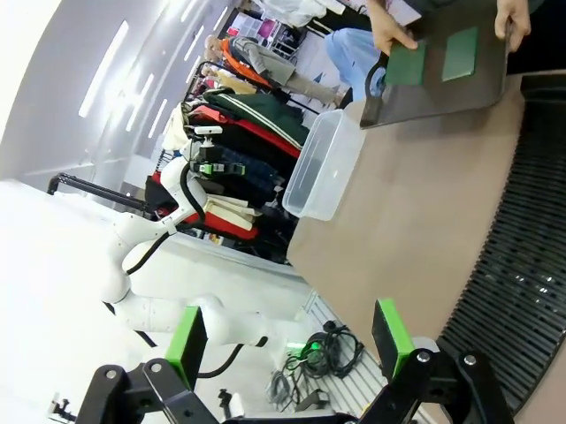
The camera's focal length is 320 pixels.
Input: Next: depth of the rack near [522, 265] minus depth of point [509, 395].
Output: 60 millimetres
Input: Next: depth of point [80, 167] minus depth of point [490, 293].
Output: 2340 millimetres
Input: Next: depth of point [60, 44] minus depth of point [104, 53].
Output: -678 millimetres
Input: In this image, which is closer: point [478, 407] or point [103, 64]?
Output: Point [478, 407]
